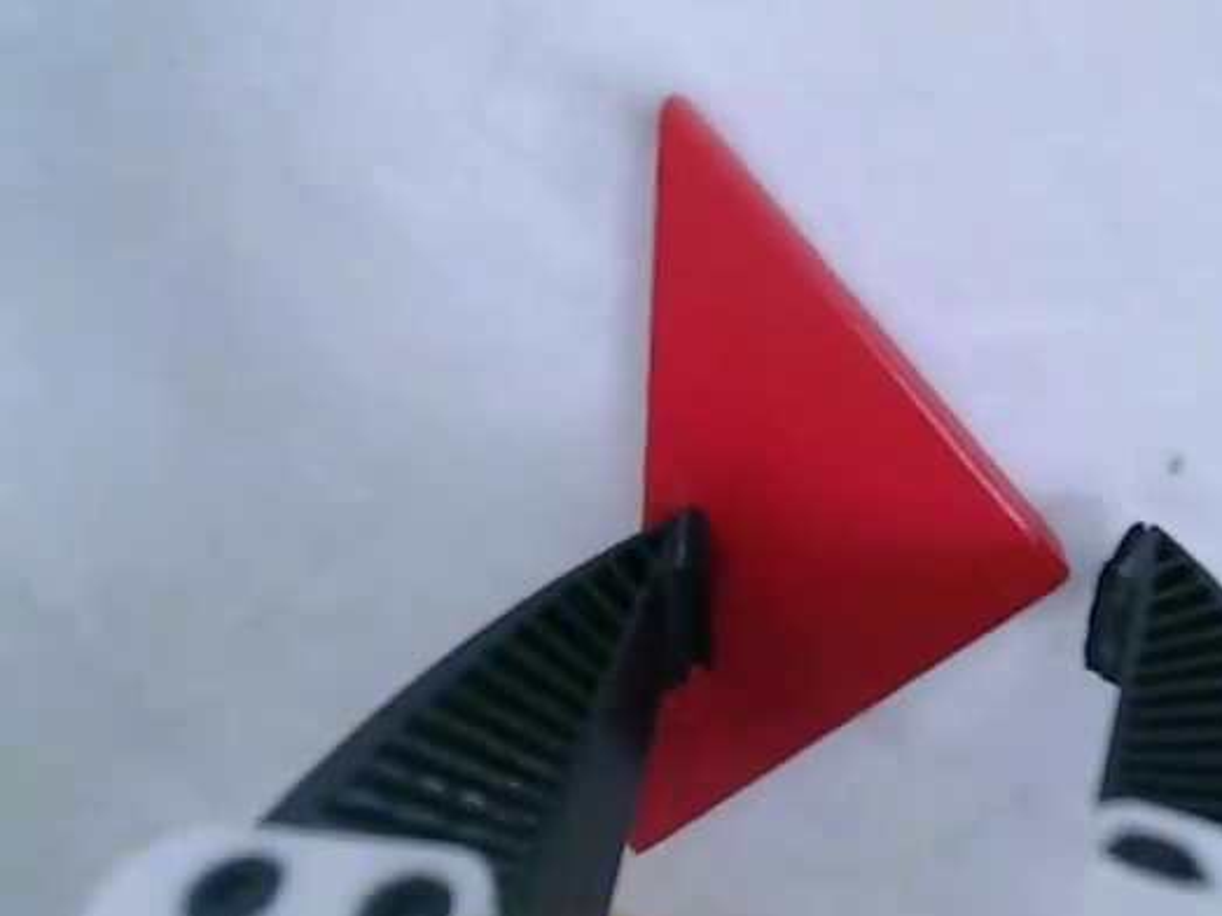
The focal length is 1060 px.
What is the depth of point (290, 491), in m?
0.138
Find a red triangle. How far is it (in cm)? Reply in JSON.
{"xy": [875, 540], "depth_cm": 12.2}
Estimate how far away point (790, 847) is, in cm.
15.0
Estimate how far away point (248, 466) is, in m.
0.137
